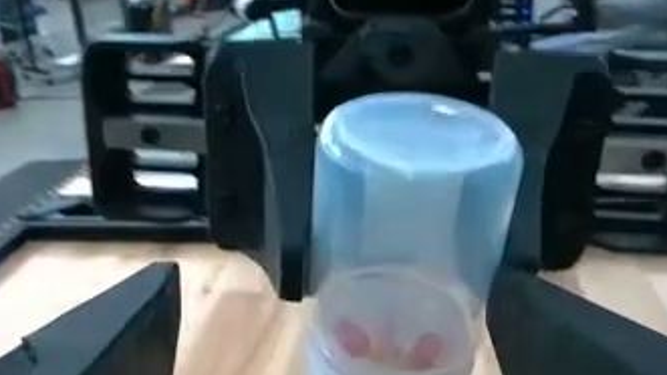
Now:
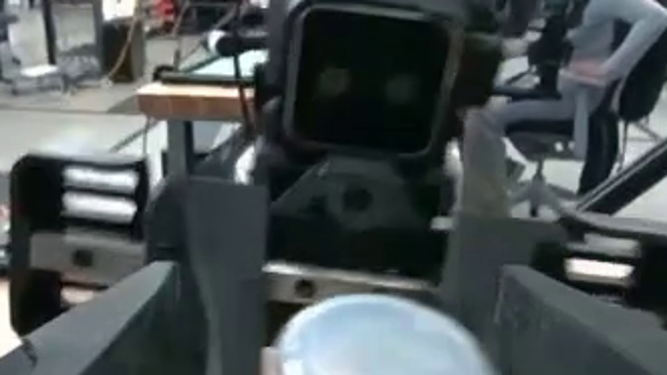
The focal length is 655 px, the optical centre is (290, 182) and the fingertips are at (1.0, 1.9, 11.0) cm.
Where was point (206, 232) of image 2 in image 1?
[257, 87]
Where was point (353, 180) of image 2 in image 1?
[396, 37]
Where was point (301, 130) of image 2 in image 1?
out of view
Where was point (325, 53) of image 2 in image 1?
out of view
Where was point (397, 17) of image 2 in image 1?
out of view
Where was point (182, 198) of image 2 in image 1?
[232, 60]
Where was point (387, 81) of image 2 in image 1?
out of view
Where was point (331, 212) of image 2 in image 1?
[376, 70]
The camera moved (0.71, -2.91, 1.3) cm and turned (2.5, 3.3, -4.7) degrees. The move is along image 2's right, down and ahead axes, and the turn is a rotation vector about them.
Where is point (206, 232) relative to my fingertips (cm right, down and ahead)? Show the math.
Match in image 1: (257, 87)
Lens distortion: small
Corrected for the turn = (257, 87) rotated by (-2.5, -3.3, 4.7) degrees = (226, 112)
Shift in y = 112 - 232 = -120 px
Pixels from centre = 112 - 182 = -70 px
Depth = (focal length * move down - pixels from centre * move ahead) / shift = (655 * (-2.91) - (-70) * 1.3) / (-120) = (-1906.05 - (-91)) / (-120) = -1815.05 / (-120) = 15.1 cm
Right of the camera = (x - centre x) * depth / focal length = (206 - 290) * 15.1 / 655 = -1.9 cm
Down from the camera = (y - centre y) * depth / focal length = (232 - 182) * 15.1 / 655 = 1.2 cm
From the fingertips = (right, down, depth) - fingertips = (-1.9, 1.2, 15.1) - (1.0, 1.9, 11.0) = (-2.9, -0.7, 4.1) cm
Between the fingers? no
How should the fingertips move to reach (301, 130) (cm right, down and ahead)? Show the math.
Match in image 1: out of view, so can't triangulate
Depth ~ 18.7 cm
Right of the camera = (x - centre x) * depth / focal length = (301 - 290) * 18.7 / 655 = 0.3 cm
Down from the camera = (y - centre y) * depth / focal length = (130 - 182) * 18.7 / 655 = -1.5 cm
From the fingertips = (right, down, depth) - fingertips = (0.3, -1.5, 18.7) - (1.0, 1.9, 11.0) = (-0.7, -3.4, 7.7) cm
Between the fingers? no
